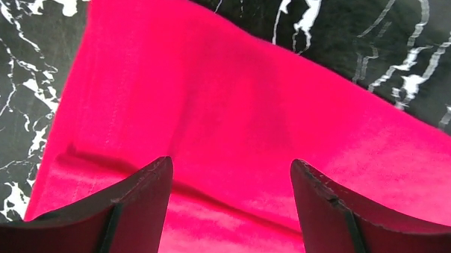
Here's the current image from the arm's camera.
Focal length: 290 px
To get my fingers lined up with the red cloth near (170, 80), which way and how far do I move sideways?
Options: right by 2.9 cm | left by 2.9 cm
left by 2.9 cm
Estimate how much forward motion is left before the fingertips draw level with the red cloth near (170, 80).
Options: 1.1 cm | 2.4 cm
2.4 cm
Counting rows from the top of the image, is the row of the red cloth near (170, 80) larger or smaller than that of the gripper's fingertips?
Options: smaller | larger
smaller
